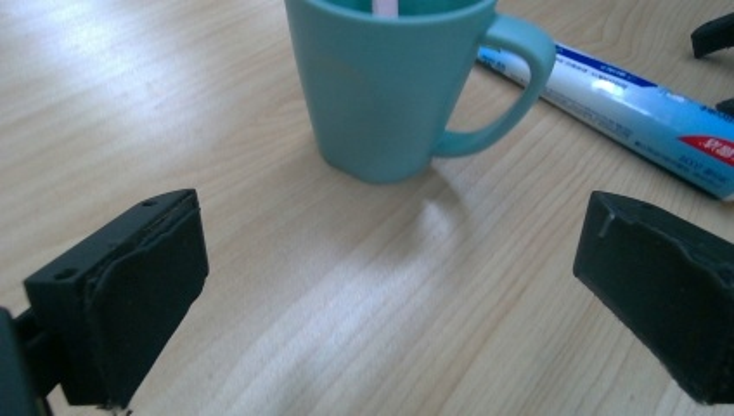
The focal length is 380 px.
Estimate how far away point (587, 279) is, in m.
0.083
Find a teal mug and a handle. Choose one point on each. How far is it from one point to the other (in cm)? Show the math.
Teal mug: at (383, 65), depth ≈ 13.9 cm
Handle: at (513, 35), depth ≈ 13.7 cm
Gap in the image plane ≈ 4.9 cm
Depth gap = 13.9 − 13.7 = 0.2 cm
Distance = √(gap in the image plane² + depth gap²) = √(4.9² + 0.2²) = 4.9 cm
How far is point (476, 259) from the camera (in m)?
0.190
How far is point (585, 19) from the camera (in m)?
0.314
